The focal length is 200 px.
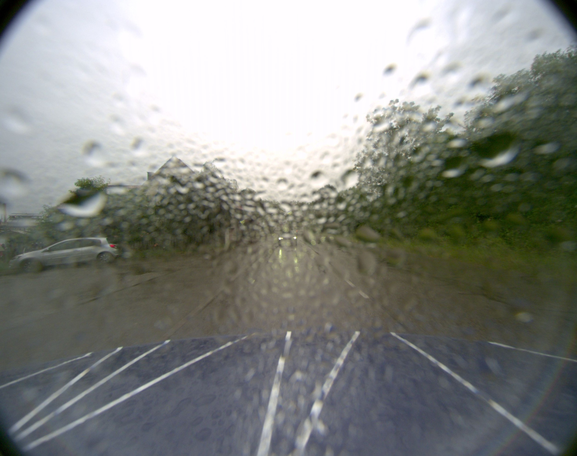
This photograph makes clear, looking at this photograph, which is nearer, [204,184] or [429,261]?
[429,261]

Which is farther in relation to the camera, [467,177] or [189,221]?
[189,221]

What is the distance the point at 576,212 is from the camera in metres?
5.98

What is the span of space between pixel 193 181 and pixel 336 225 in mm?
21578

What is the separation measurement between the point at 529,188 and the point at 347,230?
2083cm

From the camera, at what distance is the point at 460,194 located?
35.2ft

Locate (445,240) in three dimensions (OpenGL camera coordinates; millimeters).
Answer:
(8363, -530, -10883)

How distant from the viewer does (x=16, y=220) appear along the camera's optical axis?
112 ft

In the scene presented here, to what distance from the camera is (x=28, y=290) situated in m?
6.41

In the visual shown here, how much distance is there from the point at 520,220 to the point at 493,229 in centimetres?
96

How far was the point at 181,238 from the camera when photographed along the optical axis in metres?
15.5

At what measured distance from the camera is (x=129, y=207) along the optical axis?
14577mm

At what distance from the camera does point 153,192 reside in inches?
742

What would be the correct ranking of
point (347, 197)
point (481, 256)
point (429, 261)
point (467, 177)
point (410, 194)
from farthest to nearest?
point (347, 197) > point (410, 194) > point (467, 177) > point (429, 261) > point (481, 256)

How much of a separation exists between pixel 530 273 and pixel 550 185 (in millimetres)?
4360

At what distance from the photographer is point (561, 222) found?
644 cm

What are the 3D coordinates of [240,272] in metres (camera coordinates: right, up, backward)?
(-1.93, -1.64, -7.89)

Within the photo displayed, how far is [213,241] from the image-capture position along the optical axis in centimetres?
1913

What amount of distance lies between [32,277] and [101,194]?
25.2 feet

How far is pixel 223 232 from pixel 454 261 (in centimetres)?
1704

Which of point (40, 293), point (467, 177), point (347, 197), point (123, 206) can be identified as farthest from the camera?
point (347, 197)

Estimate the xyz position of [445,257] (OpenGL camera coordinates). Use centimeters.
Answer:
(701, -121, -911)
